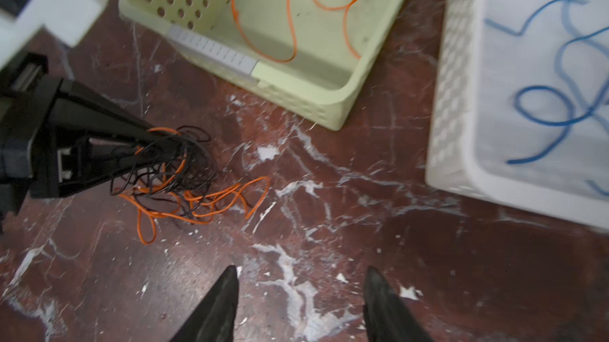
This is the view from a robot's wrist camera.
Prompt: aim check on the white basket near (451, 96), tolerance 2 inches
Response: no

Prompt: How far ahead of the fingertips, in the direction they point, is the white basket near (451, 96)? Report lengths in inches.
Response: 3.7 inches

